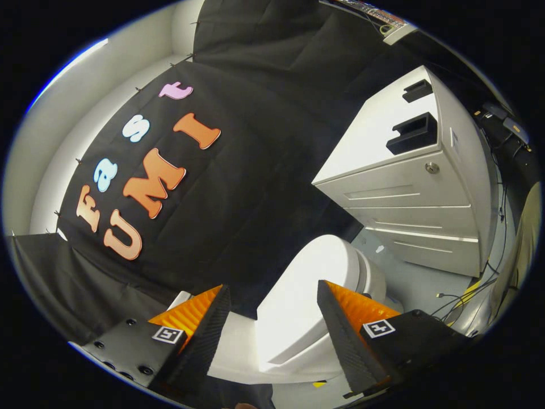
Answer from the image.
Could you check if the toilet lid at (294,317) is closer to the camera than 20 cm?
No.

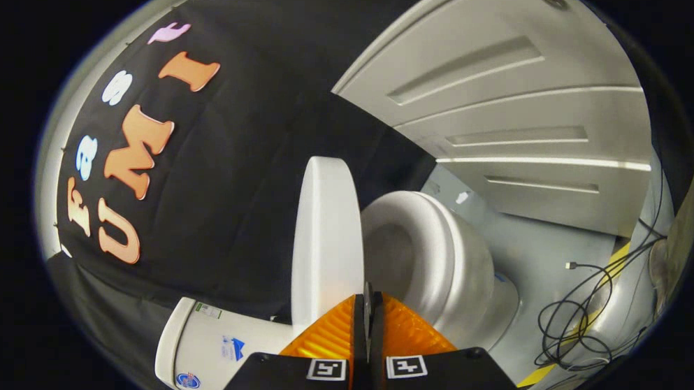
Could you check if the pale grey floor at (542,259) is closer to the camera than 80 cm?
Yes.

